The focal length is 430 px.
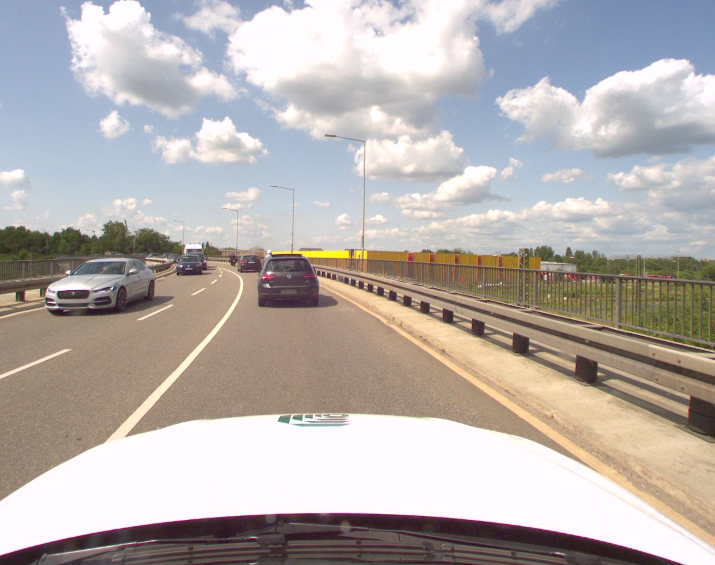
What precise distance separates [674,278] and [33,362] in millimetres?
9555

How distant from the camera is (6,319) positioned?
961 centimetres

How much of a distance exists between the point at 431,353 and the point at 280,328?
10.7 feet

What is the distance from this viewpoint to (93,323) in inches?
357

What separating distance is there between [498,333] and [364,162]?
70.0 ft

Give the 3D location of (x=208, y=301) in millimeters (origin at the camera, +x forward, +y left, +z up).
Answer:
(13075, 4668, -592)

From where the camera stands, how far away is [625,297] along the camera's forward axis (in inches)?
323

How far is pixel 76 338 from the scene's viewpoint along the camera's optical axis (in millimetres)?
7548

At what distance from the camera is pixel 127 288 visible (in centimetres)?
1149

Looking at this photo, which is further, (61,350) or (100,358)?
(61,350)

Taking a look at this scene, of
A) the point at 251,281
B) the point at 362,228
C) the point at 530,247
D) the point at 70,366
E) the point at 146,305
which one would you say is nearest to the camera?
the point at 70,366

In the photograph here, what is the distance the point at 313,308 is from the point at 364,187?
17.3 meters

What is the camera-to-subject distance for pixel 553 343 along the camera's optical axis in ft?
16.9

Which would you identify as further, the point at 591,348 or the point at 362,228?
the point at 362,228

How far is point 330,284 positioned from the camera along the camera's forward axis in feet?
61.4

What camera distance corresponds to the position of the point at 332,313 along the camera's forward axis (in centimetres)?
1068

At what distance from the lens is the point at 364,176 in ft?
90.3

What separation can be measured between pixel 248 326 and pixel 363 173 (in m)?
20.4

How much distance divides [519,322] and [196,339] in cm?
507

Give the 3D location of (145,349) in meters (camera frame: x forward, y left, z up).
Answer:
(6.65, 3.40, -1.05)

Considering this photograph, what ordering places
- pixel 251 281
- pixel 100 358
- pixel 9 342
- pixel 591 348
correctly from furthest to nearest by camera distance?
pixel 251 281 → pixel 9 342 → pixel 100 358 → pixel 591 348

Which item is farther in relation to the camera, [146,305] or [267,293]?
[146,305]

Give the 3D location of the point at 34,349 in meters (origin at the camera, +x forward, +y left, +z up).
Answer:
(6.54, 5.23, -1.07)
